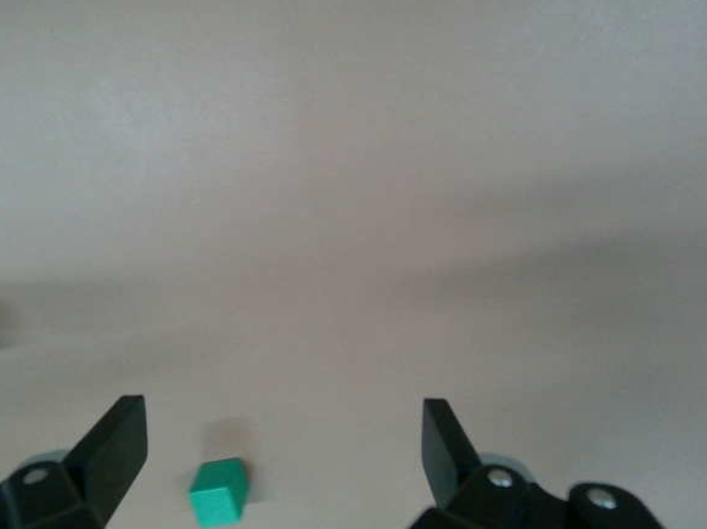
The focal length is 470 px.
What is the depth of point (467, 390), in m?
0.531
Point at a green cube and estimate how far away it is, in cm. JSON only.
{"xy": [218, 491], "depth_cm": 53.1}
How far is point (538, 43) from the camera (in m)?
0.444
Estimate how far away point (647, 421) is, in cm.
52.6
